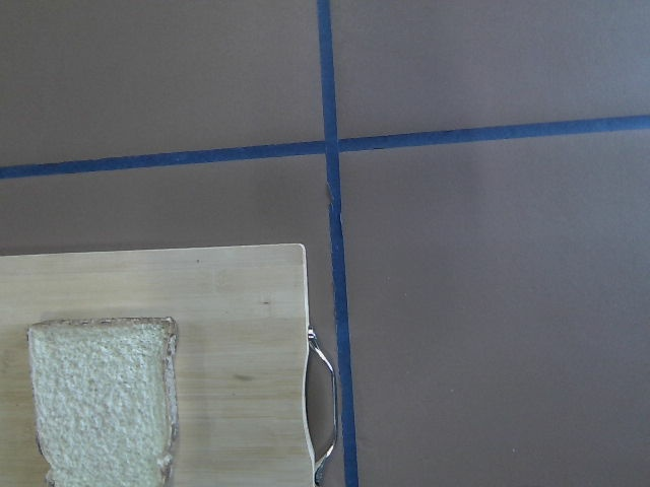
What's the depth of pixel [353, 134] in this frame?
1: 14.5 inches
2: 10.1 inches
=> 1
the camera and pixel [464, 205] more than 30 inches apart?
1: Yes
2: No
=> 2
Tell me the distance from the viewpoint to pixel [461, 229].
1: 6.0 inches
2: 14.1 inches
3: 9.2 inches
=> 2
I'd like the distance from the camera to pixel [141, 417].
1: 5.8 inches
2: 3.7 inches
3: 9.0 inches
4: 14.0 inches
=> 4
What distance separates pixel [386, 66] from pixel [464, 205]?
1: 4.9 inches
2: 2.6 inches
=> 1
How far back from the lens is pixel [386, 66]?
1: 25.3 inches
2: 77.5 inches
3: 14.5 inches
4: 44.3 inches
=> 3
Find the distance between pixel [566, 405] and the camera.
1: 3.2 inches
2: 13.7 inches
3: 6.7 inches
4: 28.3 inches
=> 2
